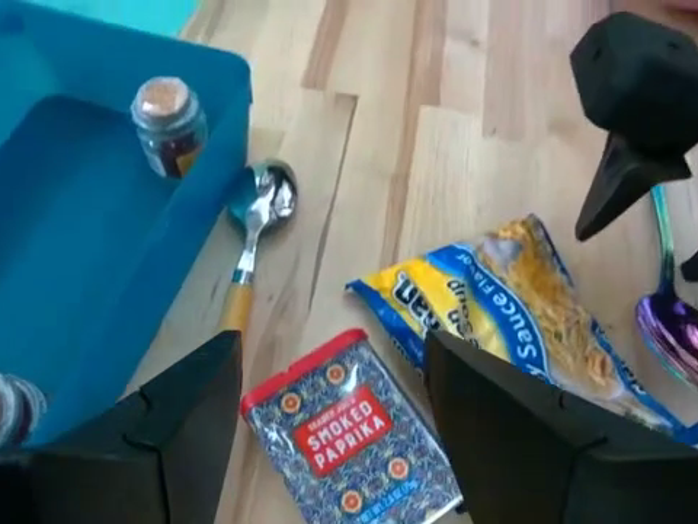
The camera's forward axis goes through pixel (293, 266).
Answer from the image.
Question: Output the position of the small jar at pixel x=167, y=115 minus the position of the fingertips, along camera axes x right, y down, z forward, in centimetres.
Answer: (-7.8, -10.1, 14.6)

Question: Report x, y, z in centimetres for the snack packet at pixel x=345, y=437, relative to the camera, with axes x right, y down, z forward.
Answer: (2.1, 7.0, 19.3)

